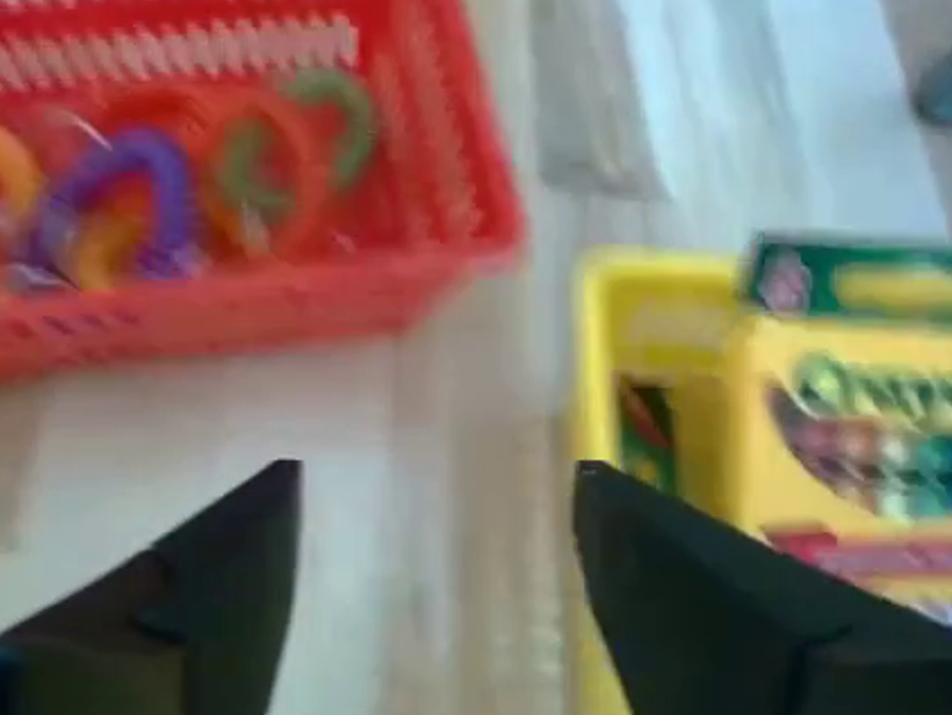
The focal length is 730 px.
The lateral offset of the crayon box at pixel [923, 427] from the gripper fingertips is 10 cm right.
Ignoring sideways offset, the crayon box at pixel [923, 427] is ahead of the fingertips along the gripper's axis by 3 cm.
